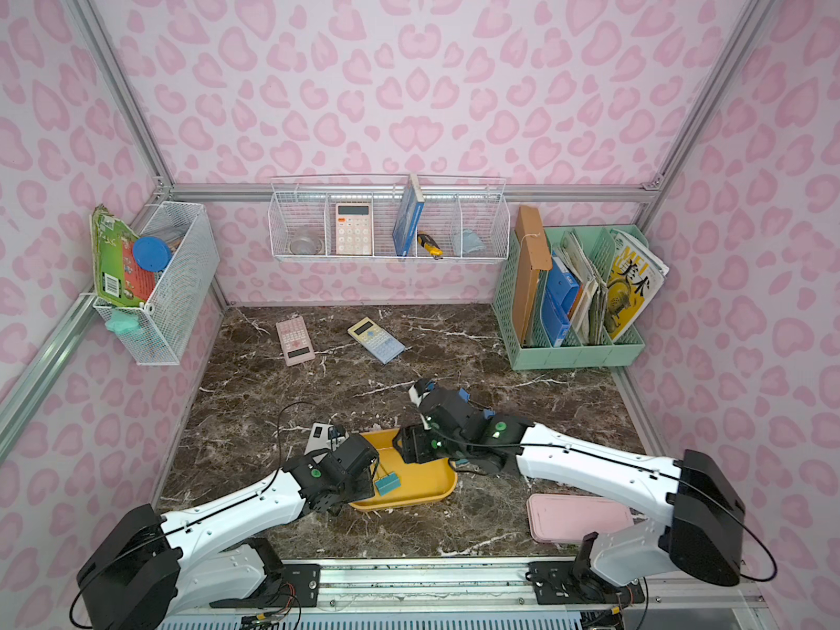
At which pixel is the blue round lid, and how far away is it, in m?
(153, 254), 0.764 m
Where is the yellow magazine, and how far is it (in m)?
(638, 273), 0.988 m
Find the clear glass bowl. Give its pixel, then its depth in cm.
(302, 247), 98.4 cm
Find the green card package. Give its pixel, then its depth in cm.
(118, 280), 70.7 cm
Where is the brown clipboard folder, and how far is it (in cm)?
(534, 257), 85.1 cm
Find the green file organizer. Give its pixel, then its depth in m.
(570, 296), 0.977 m
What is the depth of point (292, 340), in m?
1.129
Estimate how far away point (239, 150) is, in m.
0.911
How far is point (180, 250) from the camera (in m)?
0.799
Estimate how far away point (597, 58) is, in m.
0.782
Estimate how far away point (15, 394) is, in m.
0.571
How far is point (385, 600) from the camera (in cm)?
73.6
